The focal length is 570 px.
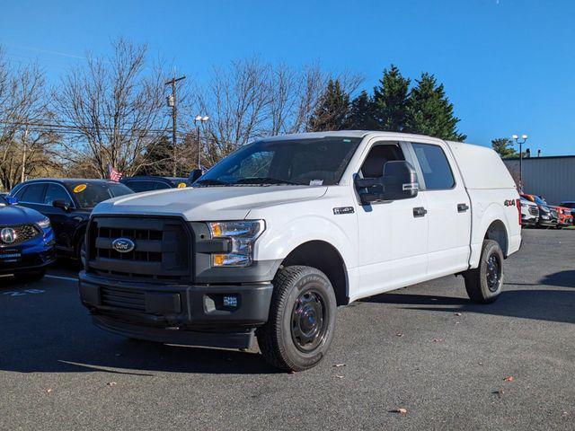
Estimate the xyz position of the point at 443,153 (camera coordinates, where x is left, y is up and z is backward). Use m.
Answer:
(-1.82, 0.73, -6.66)

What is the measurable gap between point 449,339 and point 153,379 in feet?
9.22

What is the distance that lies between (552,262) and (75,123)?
76.8 ft

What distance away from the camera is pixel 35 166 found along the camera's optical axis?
41.7 m

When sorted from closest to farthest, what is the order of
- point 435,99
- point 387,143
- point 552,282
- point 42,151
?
point 387,143 < point 552,282 < point 42,151 < point 435,99

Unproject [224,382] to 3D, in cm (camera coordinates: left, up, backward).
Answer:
(47, -125, -427)

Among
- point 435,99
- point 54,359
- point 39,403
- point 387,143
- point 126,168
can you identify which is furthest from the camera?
point 435,99

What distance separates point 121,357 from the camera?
4914 mm

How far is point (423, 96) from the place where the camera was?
2012 inches

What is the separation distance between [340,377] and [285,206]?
1.37m

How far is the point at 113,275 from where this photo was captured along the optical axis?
14.8 feet

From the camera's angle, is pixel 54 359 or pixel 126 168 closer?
pixel 54 359

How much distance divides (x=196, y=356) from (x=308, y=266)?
1.26m

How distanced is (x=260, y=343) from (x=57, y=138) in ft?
107

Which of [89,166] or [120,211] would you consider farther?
[89,166]

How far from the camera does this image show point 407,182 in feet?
16.5

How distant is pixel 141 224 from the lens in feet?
14.2

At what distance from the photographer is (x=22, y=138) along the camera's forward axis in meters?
36.5

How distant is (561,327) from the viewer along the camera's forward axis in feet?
19.7

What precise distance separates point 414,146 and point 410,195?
121 centimetres

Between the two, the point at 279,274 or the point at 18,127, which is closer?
the point at 279,274

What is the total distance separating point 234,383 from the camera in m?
4.23

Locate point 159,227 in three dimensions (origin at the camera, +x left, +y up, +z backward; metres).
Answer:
(0.95, -0.09, -4.23)
